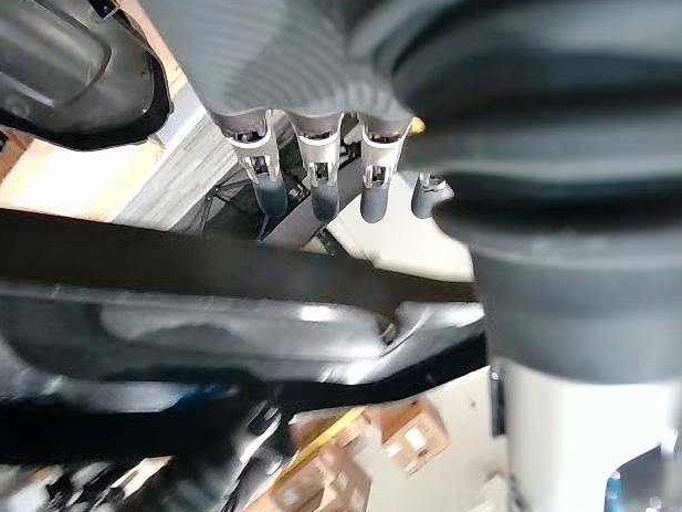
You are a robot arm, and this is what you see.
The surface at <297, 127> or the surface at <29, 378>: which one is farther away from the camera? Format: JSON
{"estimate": "surface at <29, 378>"}

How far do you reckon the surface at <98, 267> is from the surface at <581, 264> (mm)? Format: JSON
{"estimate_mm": 145}

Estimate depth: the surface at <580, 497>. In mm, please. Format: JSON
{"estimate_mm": 58}

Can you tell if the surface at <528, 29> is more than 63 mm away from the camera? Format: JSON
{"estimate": false}

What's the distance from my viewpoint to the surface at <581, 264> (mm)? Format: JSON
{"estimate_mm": 47}

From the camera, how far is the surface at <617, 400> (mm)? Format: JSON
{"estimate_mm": 50}

